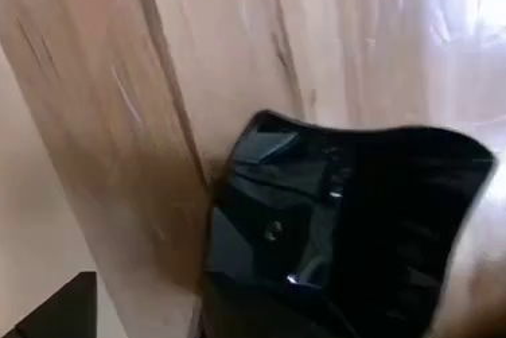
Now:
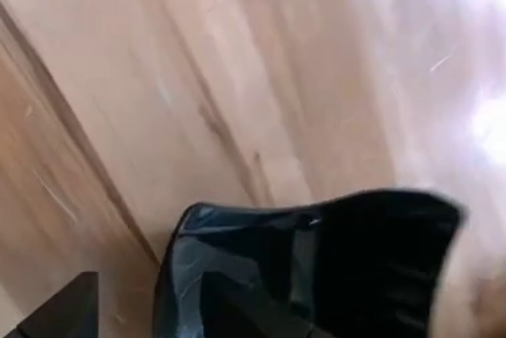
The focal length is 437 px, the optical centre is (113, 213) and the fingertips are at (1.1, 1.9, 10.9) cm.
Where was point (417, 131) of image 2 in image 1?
[458, 97]
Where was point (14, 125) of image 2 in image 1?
[102, 14]
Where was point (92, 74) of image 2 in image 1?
out of view
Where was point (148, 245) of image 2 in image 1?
[200, 164]
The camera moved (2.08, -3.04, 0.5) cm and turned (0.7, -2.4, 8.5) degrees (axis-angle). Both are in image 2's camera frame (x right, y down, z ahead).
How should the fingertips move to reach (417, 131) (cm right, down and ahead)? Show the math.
In image 1: (458, 97)
Lens distortion: small
Without the rotation = (458, 97) rotated by (-0.7, 2.4, -8.5) degrees = (466, 46)
Shift in y = 46 - 131 = -85 px
Pixels from centre = 46 - 213 = -167 px
Depth = (focal length * move down - pixels from centre * move ahead) / shift = (437 * (-3.04) - (-167) * 0.5) / (-85) = (-1328.48 - (-83.5)) / (-85) = -1244.98 / (-85) = 14.6 cm
Right of the camera ~ 10.3 cm
Down from the camera ~ -2.8 cm
From the fingertips = (right, down, depth) - fingertips = (10.3, -2.8, 14.6) - (1.1, 1.9, 10.9) = (9.2, -4.7, 3.7) cm
Between the fingers? no
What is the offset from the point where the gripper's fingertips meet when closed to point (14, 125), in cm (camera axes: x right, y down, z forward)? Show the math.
In image 1: (102, 14)
Lens distortion: small
Without the rotation = (102, 14) rotated by (-0.7, 2.4, -8.5) degrees = (92, 23)
Shift in y = 23 - 125 = -102 px
Pixels from centre = 23 - 213 = -190 px
Depth = (focal length * move down - pixels from centre * move ahead) / shift = (437 * (-3.04) - (-190) * 0.5) / (-102) = (-1328.48 - (-95)) / (-102) = -1233.48 / (-102) = 12.1 cm
Right of the camera = (x - centre x) * depth / focal length = (14 - 113) * 12.1 / 437 = -2.7 cm
Down from the camera = (y - centre y) * depth / focal length = (125 - 213) * 12.1 / 437 = -2.4 cm
From the fingertips = (right, down, depth) - fingertips = (-2.7, -2.4, 12.1) - (1.1, 1.9, 10.9) = (-3.8, -4.3, 1.2) cm
Between the fingers? no
